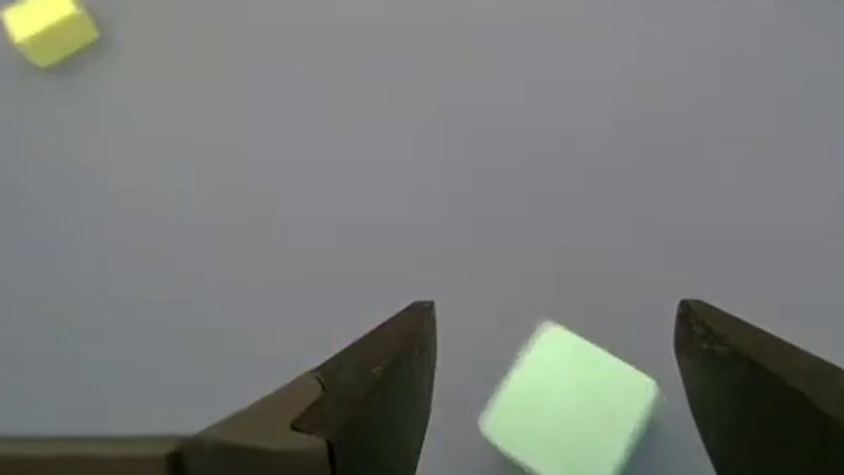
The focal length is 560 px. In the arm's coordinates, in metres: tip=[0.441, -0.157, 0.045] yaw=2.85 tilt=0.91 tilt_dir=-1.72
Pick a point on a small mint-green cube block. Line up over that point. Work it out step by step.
Small mint-green cube block: pixel (569, 415)
Where the gripper would land: (562, 351)
Offset right in the picture ≈ 0.001 m
Offset up in the picture ≈ -0.013 m
Picture right, in the arm's axes = (cos(yaw), sin(yaw)) = (cos(2.85), sin(2.85)) = (-0.958, 0.287)
Picture up, in the arm's axes = (-sin(yaw), cos(yaw)) = (-0.287, -0.958)
Move = offset right × picture right + offset up × picture up = 0.001 × (-0.958, 0.287) + (-0.013) × (-0.287, -0.958) = (0.003, 0.013) m
Target = tip + move = (0.441, -0.157) + (0.003, 0.013) = (0.444, -0.144) m
Distance to move = √(0.003² + 0.013²) = 0.013 m
Lined up before the move (within 0.02 m)? 0.013 < 0.02, so yes
